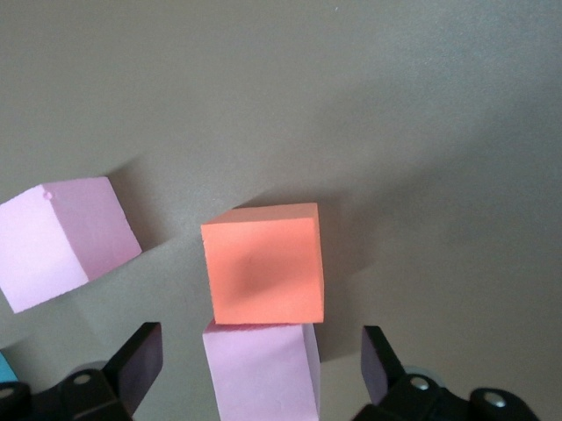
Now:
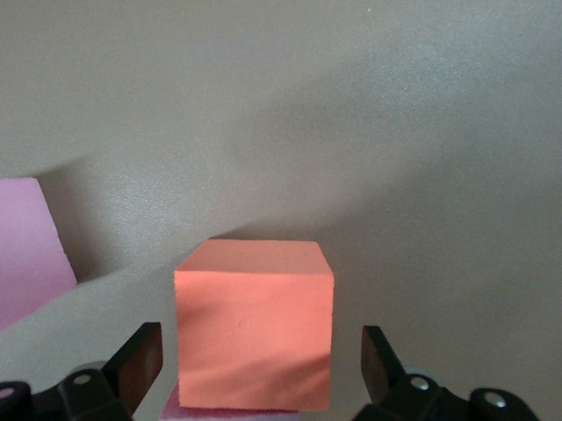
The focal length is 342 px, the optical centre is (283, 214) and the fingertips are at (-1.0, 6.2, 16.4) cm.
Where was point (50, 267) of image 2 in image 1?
[122, 239]
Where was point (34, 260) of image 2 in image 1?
[111, 234]
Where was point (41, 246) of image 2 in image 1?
[114, 226]
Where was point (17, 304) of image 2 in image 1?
[102, 263]
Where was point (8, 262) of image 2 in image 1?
[94, 235]
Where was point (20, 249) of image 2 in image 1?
[101, 226]
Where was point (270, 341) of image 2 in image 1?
[273, 270]
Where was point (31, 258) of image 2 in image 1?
[108, 232]
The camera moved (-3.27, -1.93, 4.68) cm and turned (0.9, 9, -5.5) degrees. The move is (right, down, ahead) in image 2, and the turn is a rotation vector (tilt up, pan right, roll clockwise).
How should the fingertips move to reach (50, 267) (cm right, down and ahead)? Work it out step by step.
In image 1: (122, 239)
Lens distortion: small
Corrected for the turn = (122, 239) rotated by (-0.9, -9, 5.5) degrees = (48, 227)
Disparity in y = 227 − 267 = -40 px
Pixels from centre = 227 − 214 = 13 px
Depth = (focal length × move down − pixels from centre × move ahead) ÷ disparity = (342 × (-1.93) − 13 × 4.68) ÷ (-40) = (-660.06 − 60.84) ÷ (-40) = -720.9 ÷ (-40) = 18.0 cm
Right of the camera ≈ -12.4 cm
Down from the camera ≈ 2.9 cm
Offset = (right, down, depth) − fingertips = (-12.4, 2.9, 18.0) − (-1.0, 6.2, 16.4) = (-11.4, -3.3, 1.6) cm
Would closing now pinch that exact spot? no
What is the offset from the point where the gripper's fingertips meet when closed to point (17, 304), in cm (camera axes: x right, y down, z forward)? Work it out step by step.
In image 1: (102, 263)
Lens distortion: small
Corrected for the turn = (102, 263) rotated by (-0.9, -9, 5.5) degrees = (21, 252)
Disparity in y = 252 − 304 = -52 px
Pixels from centre = 252 − 214 = 38 px
Depth = (focal length × move down − pixels from centre × move ahead) ÷ disparity = (342 × (-1.93) − 38 × 4.68) ÷ (-52) = (-660.06 − 177.84) ÷ (-52) = -837.9 ÷ (-52) = 16.1 cm
Right of the camera ≈ -12.7 cm
Down from the camera ≈ 4.3 cm
Offset = (right, down, depth) − fingertips = (-12.7, 4.3, 16.1) − (-1.0, 6.2, 16.4) = (-11.7, -1.9, -0.3) cm
Would closing now pinch that exact spot? no
